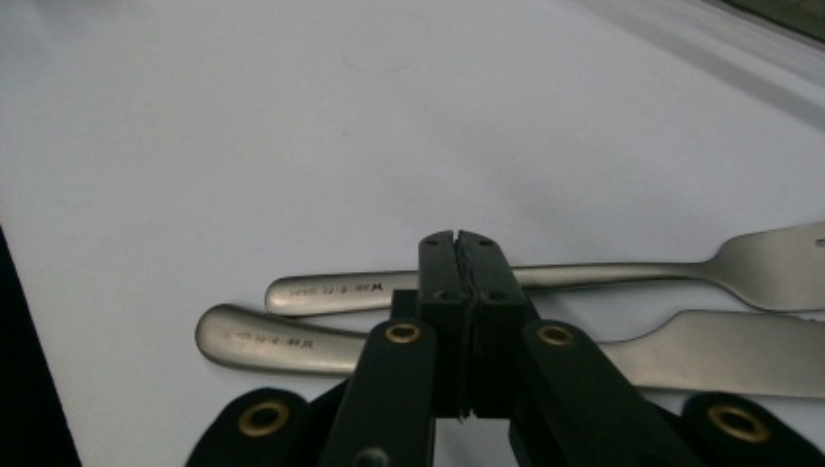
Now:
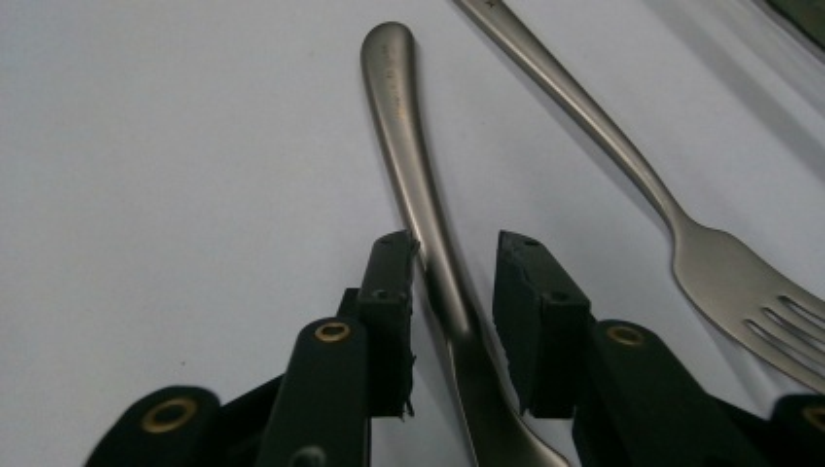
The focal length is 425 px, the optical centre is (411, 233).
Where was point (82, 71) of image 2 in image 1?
[142, 192]
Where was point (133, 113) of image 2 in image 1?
[195, 219]
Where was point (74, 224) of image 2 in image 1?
[162, 329]
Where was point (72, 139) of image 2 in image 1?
[145, 253]
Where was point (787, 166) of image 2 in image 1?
[800, 130]
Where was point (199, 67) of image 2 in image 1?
[245, 166]
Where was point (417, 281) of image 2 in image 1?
hidden
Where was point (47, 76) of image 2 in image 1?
[113, 205]
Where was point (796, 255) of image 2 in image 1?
out of view
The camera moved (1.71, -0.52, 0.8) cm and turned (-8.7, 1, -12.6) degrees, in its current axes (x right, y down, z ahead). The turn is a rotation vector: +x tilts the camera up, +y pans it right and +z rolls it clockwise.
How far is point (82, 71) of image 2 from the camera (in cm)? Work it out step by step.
Match in image 1: (142, 192)
Lens distortion: small
Corrected for the turn = (142, 192) rotated by (8.7, -1, 12.6) degrees = (145, 63)
Shift in x = 145 - 82 = 63 px
Pixels from centre = 145 - 411 = -266 px
Depth = (focal length * move right - pixels from centre * move ahead) / shift = (425 * 1.71 - (-266) * 0.8) / 63 = (726.75 - (-212.8)) / 63 = 939.55 / 63 = 14.9 cm
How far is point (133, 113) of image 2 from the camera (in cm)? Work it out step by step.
Match in image 1: (195, 219)
Lens distortion: small
Corrected for the turn = (195, 219) rotated by (8.7, -1, 12.6) degrees = (196, 104)
Shift in x = 196 - 133 = 63 px
Pixels from centre = 196 - 411 = -215 px
Depth = (focal length * move right - pixels from centre * move ahead) / shift = (425 * 1.71 - (-215) * 0.8) / 63 = (726.75 - (-172)) / 63 = 898.75 / 63 = 14.3 cm
